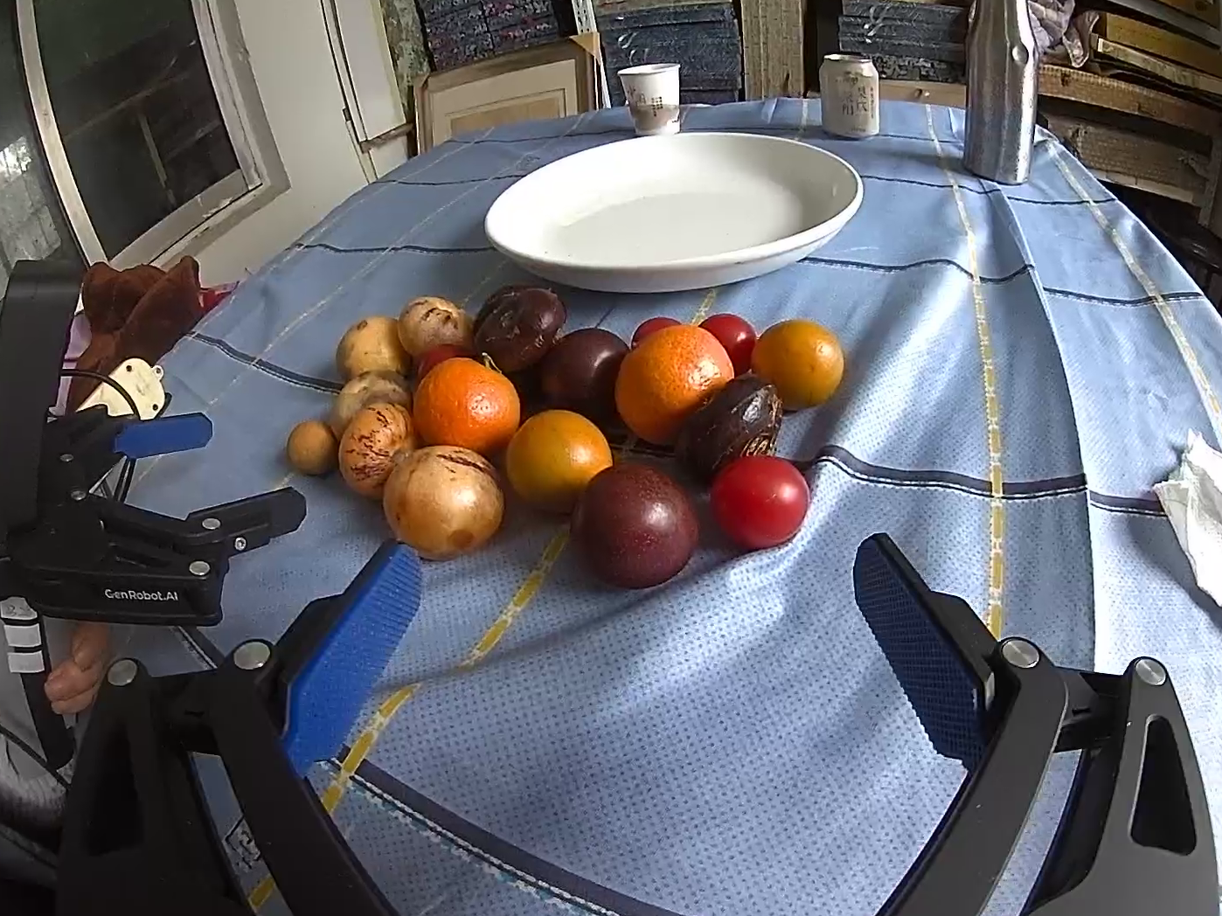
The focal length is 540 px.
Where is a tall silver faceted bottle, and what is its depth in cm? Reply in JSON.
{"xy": [1003, 59], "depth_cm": 32.3}
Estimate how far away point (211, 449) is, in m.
0.26
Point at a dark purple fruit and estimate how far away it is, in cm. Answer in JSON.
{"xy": [635, 529], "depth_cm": 15.1}
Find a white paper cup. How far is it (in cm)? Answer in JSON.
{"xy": [654, 87], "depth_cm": 54.2}
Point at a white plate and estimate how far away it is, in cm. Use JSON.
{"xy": [683, 210], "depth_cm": 37.7}
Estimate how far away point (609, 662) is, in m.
0.14
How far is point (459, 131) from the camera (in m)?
1.46
